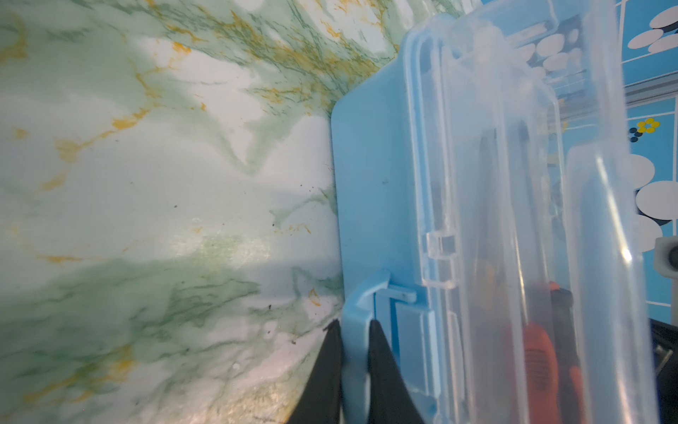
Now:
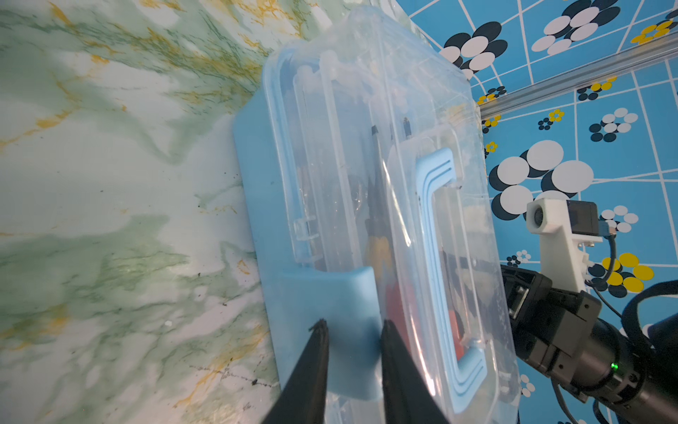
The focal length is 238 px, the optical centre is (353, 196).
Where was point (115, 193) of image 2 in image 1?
[189, 208]
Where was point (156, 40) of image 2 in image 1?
[240, 26]
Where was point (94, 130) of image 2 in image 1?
[171, 133]
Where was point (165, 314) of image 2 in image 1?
[233, 355]
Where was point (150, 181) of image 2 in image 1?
[225, 195]
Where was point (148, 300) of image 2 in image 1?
[216, 338]
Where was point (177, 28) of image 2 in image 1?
[261, 13]
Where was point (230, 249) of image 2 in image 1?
[302, 277]
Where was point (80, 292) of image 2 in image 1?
[148, 329]
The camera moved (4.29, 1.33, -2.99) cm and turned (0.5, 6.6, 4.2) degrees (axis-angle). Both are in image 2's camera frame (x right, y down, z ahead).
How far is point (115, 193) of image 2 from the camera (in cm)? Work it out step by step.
Same point in image 1: (189, 208)
Lens distortion: small
With the camera's turn undone = (189, 208) rotated by (-0.5, -6.6, -4.2) degrees = (146, 225)
Disparity in y = 225 - 193 = 32 px
Pixels from centre = 225 - 196 = 29 px
Depth = (focal length × move down - pixels from centre × move ahead) / disparity = (238 × 1.33 - 29 × (-2.99)) / 32 = (316.54 - (-86.71)) / 32 = 403.25 / 32 = 12.6 cm
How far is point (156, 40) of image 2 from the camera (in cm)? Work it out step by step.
Same point in image 1: (240, 26)
Lens distortion: small, but non-square pixels can throw off triangulation
Estimated depth ≈ 14.7 cm
